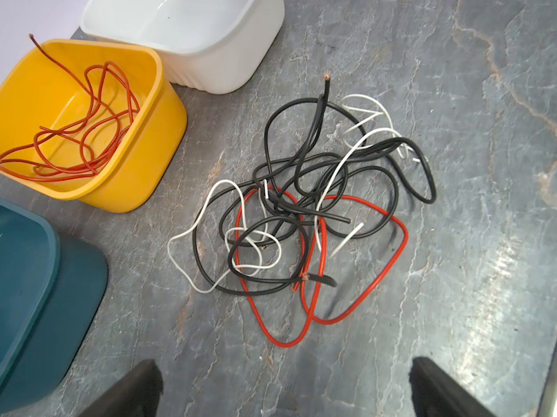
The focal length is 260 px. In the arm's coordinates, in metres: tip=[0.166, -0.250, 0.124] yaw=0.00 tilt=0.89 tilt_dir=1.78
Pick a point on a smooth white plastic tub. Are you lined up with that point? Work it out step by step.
Smooth white plastic tub: at (214, 65)
Spot straight below the gripper: (316, 360)
Offset right in the image ≈ -0.079 m
Offset up in the image ≈ 0.252 m
Image right, in the arm's axes = (cos(yaw), sin(yaw)) = (cos(0.00), sin(0.00)) = (1.000, 0.000)
Image up, in the arm's axes = (-sin(yaw), cos(yaw)) = (0.000, 1.000)
Move = offset right × image right + offset up × image up = -0.079 × (1.000, 0.000) + 0.252 × (0.000, 1.000) = (-0.079, 0.252) m
New position = tip + move = (0.166, -0.250) + (-0.079, 0.252) = (0.087, 0.002) m
Length of the move = √((-0.079)² + 0.252²) = 0.264 m
Lined up (within 0.02 m)? 0.264 ≥ 0.02, so no
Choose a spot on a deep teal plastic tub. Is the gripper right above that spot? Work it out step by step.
Deep teal plastic tub: at (5, 283)
Spot straight below the gripper: (316, 360)
Offset right in the image ≈ -0.354 m
Offset up in the image ≈ 0.075 m
Image right, in the arm's axes = (cos(yaw), sin(yaw)) = (cos(0.00), sin(0.00)) = (1.000, 0.000)
Image up, in the arm's axes = (-sin(yaw), cos(yaw)) = (0.000, 1.000)
Move = offset right × image right + offset up × image up = -0.354 × (1.000, 0.000) + 0.075 × (0.000, 1.000) = (-0.354, 0.075) m
New position = tip + move = (0.166, -0.250) + (-0.354, 0.075) = (-0.188, -0.175) m
Length of the move = √((-0.354)² + 0.075²) = 0.362 m
Lined up (within 0.02 m)? 0.362 ≥ 0.02, so no
